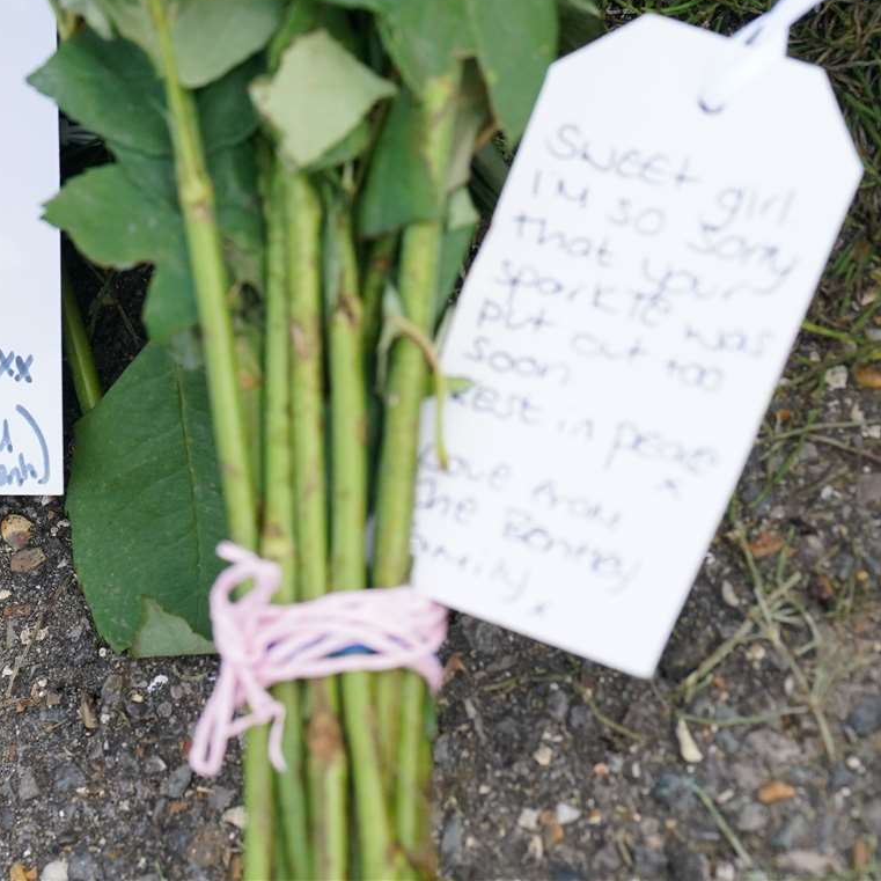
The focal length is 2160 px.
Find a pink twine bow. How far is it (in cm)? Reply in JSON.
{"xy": [301, 647], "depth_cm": 41.6}
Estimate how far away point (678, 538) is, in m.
0.426
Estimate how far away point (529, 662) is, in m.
0.474
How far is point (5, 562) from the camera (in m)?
0.510
